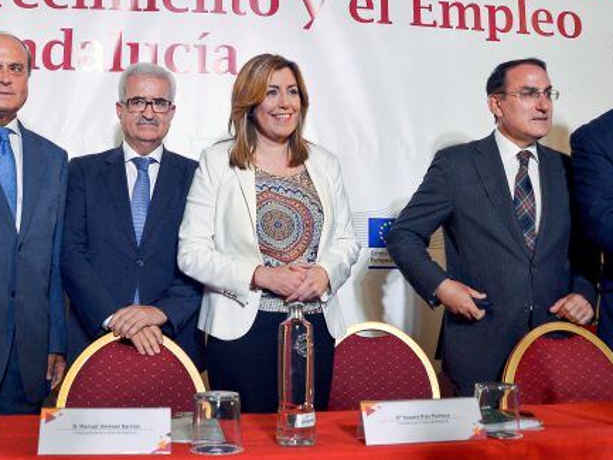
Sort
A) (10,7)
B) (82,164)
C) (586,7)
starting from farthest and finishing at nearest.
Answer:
(586,7), (10,7), (82,164)

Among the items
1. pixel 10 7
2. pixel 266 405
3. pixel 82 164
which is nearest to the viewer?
pixel 266 405

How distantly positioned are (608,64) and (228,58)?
70.4 inches

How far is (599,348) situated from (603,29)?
204 cm

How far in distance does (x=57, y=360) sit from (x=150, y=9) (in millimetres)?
1536

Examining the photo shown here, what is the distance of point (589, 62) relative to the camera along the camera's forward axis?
3.65m

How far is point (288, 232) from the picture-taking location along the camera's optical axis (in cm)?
227

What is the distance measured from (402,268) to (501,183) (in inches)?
17.6

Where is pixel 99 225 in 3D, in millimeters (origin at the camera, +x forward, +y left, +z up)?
(2476, 676, 14)

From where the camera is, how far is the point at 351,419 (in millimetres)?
1592

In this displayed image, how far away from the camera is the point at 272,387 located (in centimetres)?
219

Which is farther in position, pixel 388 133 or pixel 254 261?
pixel 388 133

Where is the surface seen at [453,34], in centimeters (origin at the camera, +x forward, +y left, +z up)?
(349, -66, 88)

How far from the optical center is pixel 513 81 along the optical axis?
2.75 meters

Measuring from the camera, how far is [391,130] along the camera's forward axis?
3.41m

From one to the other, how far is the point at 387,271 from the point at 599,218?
105cm

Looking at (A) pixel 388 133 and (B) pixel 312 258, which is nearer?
(B) pixel 312 258

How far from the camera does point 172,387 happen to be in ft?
6.38

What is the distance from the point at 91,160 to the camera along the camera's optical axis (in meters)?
2.60

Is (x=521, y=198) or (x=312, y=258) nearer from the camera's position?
(x=312, y=258)

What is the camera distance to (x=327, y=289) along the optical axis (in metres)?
2.17

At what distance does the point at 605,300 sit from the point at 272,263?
1125mm

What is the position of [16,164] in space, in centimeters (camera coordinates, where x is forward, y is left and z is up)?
(245, 95, 21)
